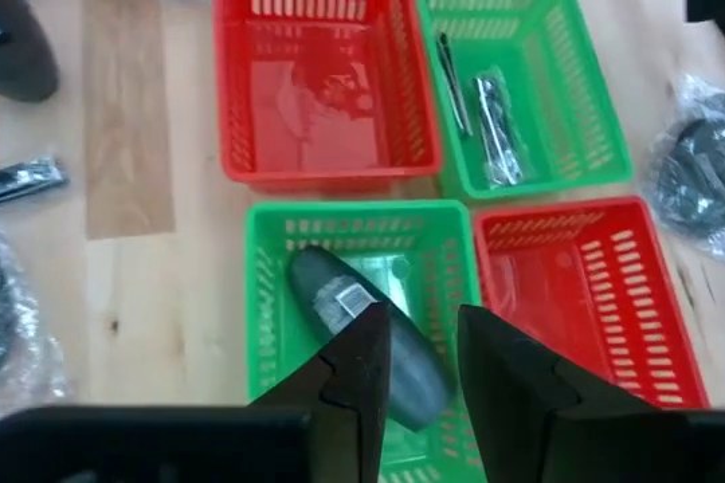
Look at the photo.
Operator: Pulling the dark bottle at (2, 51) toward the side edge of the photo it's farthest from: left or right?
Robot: right
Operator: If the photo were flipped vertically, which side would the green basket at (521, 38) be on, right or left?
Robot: right
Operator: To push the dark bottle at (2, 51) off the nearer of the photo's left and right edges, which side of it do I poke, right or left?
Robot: right
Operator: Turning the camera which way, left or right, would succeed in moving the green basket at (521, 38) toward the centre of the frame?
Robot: right
